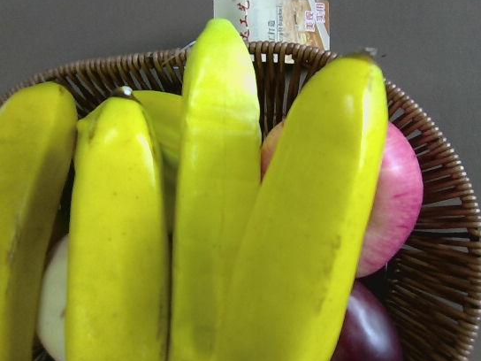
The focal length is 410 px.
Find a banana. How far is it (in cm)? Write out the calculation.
Pixel: (117, 318)
Endpoints: (70, 225), (165, 226)
Size in pixels = sqrt((165 - 70)**2 + (226 - 225)**2) = 95 px
True size ~ 3.5 cm
Depth = focal length * true size / size in pixels = 410 * 3.5 / 95 = 15.1 cm
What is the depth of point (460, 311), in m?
0.204
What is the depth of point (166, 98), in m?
0.222
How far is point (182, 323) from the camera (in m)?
0.157
